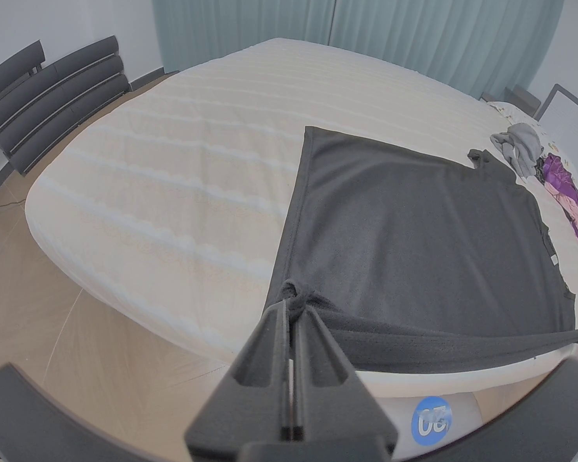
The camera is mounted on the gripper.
Do you think the spot at (379, 317) or the spot at (397, 116) is closer to the camera?
spot at (379, 317)

Do you think the spot at (292, 242) or the spot at (168, 167) is closer to the camera?
spot at (292, 242)

Do you think the spot at (135, 182) or the spot at (355, 284) is closer to the camera?
spot at (355, 284)

